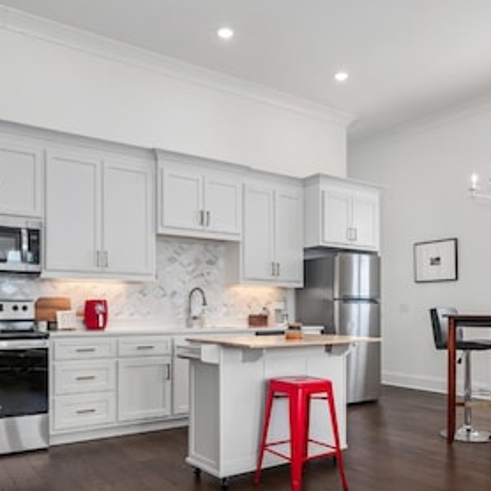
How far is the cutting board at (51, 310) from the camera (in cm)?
447.7
